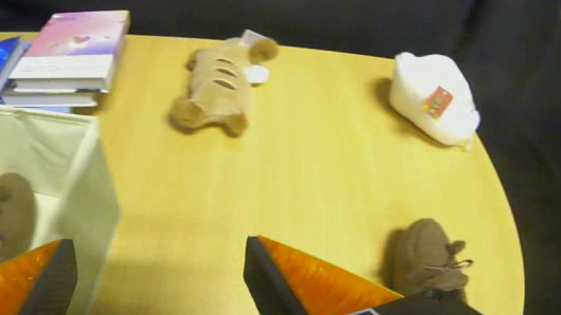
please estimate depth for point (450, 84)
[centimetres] Around 53.6 centimetres.
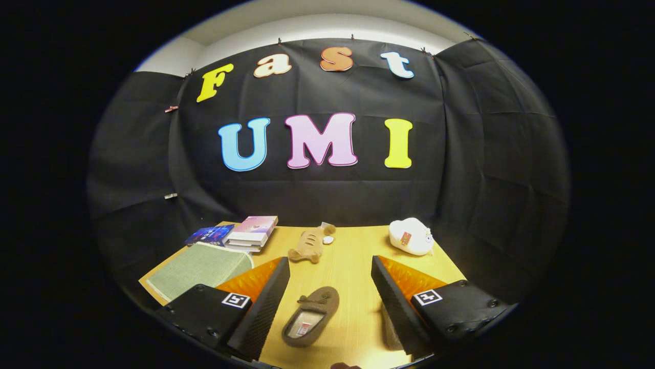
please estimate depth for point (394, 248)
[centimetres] Around 61.5 centimetres.
